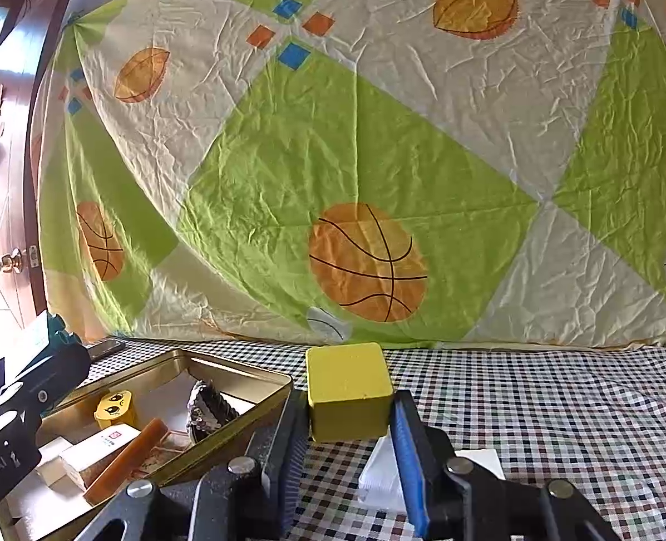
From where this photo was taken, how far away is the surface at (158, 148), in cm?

~49.3 centimeters

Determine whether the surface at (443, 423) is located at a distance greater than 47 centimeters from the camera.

No

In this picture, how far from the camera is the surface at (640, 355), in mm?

~327 millimeters

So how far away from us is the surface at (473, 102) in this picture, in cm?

~37.9 centimeters

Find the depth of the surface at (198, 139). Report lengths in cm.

~47.4 centimeters

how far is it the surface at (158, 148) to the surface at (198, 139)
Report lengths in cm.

~8.5 centimeters

